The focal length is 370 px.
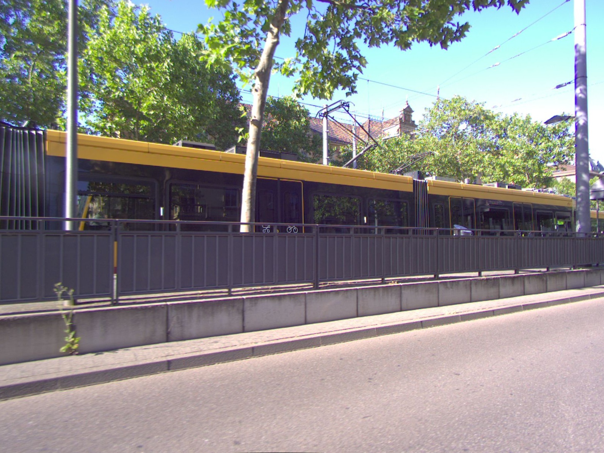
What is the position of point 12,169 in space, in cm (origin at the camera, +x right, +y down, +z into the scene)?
(-540, -103, 664)

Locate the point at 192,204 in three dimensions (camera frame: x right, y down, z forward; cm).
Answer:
(-325, -64, 1085)

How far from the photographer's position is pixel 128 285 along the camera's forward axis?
422cm

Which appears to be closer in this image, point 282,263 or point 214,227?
point 214,227

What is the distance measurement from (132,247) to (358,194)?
7.97 metres

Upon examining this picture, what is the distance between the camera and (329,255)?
5.87 meters

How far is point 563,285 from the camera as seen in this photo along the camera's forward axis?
9.74m

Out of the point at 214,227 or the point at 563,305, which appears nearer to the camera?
the point at 214,227

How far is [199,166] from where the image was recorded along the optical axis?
8496mm

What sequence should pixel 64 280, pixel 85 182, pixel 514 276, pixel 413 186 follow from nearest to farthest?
pixel 64 280
pixel 514 276
pixel 85 182
pixel 413 186

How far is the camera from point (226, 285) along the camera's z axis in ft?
16.3

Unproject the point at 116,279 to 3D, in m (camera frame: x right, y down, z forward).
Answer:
(-2.15, 0.59, 4.18)

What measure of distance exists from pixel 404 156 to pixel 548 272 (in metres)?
30.9

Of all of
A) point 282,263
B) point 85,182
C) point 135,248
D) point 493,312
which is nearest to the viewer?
point 135,248

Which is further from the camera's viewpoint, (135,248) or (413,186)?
(413,186)

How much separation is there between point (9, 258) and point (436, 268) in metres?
6.72

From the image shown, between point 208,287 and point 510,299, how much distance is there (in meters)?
6.26

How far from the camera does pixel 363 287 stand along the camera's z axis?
20.0ft

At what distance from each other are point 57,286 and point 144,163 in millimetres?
4623

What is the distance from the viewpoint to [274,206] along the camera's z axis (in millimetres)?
10325

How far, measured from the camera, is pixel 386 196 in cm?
1198

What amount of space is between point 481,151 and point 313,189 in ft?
114

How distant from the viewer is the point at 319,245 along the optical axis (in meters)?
5.81
